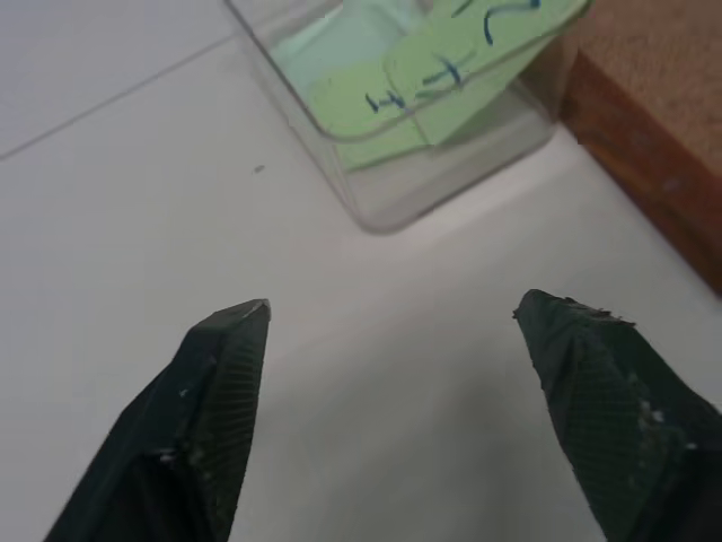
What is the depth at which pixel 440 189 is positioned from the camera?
0.611 feet

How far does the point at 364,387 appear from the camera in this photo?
147 mm

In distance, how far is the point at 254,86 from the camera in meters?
0.24

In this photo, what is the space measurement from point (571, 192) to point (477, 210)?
0.122ft

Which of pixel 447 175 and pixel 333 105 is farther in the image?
pixel 333 105

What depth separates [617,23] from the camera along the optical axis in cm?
19.4

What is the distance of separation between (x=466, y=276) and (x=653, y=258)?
0.218 ft

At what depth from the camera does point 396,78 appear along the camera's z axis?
206mm

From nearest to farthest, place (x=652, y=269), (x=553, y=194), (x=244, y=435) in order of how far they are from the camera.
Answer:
(x=244, y=435), (x=652, y=269), (x=553, y=194)

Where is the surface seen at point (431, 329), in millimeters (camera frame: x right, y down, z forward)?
(25, 19, 158)

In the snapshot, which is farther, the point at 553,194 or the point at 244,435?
the point at 553,194

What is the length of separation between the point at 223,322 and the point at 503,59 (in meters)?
0.13

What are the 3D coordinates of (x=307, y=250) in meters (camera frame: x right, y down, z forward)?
(-0.022, -0.011, 0.189)

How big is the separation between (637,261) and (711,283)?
0.075ft

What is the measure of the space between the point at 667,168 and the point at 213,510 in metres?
0.18

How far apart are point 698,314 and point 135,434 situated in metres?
0.17

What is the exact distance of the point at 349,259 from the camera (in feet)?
0.60

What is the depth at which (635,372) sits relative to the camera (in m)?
0.07

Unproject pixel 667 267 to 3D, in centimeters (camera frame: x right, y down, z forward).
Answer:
(10.8, -0.3, 15.4)

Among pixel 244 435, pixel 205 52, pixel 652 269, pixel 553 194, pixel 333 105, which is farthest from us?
pixel 205 52

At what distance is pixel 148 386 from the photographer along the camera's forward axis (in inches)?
2.65

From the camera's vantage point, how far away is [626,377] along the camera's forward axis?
0.06 metres
